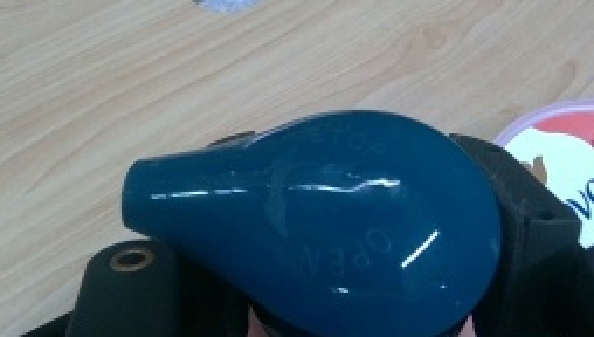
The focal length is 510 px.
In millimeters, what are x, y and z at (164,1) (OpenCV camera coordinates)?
(-77, -97, 294)

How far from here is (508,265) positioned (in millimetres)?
76

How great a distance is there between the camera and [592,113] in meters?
0.17

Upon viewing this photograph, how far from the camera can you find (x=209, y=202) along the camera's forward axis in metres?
0.08

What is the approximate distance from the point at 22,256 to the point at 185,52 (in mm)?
128

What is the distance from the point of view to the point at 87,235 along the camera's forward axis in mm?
224

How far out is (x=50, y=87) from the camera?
0.26 meters

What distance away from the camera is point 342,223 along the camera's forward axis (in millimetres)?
70

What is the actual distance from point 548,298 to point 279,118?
0.19 m

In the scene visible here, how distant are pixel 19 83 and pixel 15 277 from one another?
107 mm

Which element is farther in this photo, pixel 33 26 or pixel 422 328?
pixel 33 26

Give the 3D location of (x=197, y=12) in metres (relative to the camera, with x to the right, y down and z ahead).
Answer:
(-0.057, -0.089, 0.288)

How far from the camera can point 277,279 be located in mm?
71

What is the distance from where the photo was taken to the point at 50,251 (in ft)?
0.72

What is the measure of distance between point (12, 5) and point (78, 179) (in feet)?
0.43

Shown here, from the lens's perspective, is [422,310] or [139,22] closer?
[422,310]

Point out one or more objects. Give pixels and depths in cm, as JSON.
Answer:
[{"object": "dark blue flip cap", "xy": [323, 230], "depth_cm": 7.0}]

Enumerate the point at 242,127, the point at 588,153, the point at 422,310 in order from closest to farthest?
1. the point at 422,310
2. the point at 588,153
3. the point at 242,127
